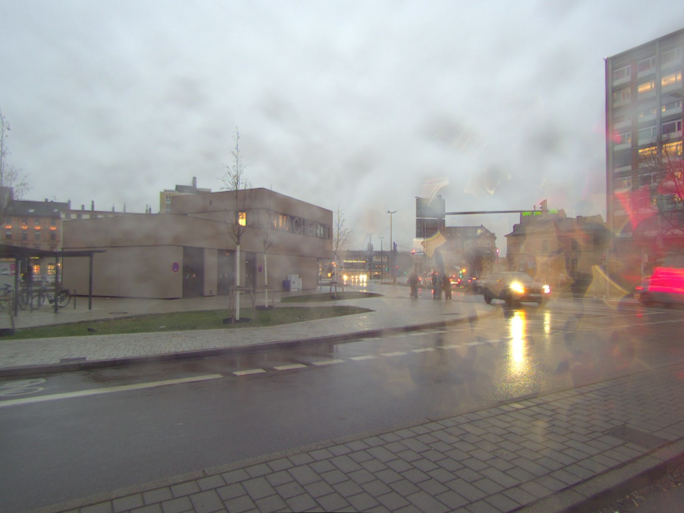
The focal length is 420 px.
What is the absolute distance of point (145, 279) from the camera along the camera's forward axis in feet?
75.5

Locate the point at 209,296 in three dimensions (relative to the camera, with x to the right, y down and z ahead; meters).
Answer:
(-7.30, 2.14, 22.88)

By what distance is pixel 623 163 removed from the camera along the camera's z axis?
7312 centimetres

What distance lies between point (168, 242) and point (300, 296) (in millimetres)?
8060

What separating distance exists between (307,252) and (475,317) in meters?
25.4

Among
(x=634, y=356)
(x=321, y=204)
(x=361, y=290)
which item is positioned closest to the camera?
(x=634, y=356)

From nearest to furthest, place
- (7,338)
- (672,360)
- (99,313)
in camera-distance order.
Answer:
(672,360) → (7,338) → (99,313)

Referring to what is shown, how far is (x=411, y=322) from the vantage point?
11.5m

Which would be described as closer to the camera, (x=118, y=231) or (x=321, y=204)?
(x=118, y=231)

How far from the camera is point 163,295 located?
22753mm

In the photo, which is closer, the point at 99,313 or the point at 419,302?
the point at 99,313

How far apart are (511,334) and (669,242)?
23.5 meters

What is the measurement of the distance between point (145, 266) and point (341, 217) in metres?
11.8

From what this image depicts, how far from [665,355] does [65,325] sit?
1526 cm

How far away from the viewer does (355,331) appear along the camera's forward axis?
10.0 metres

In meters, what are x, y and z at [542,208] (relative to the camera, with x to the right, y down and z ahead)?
(13.42, -3.09, 28.85)

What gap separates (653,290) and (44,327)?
27.8 meters

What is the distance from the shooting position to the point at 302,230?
122ft

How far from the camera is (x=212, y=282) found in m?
26.0

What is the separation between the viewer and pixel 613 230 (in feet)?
243

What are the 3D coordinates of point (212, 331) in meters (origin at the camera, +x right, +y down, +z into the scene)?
(-3.14, 1.73, 10.03)

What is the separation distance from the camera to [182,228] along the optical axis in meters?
23.5
